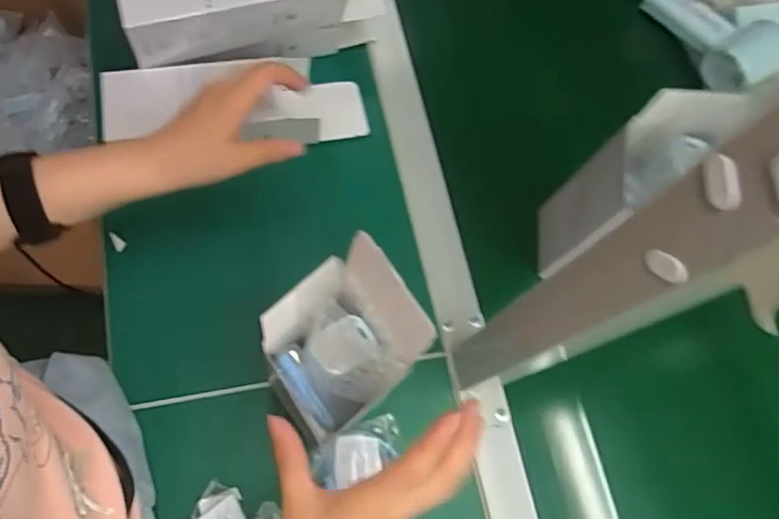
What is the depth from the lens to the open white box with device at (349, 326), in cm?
35.5
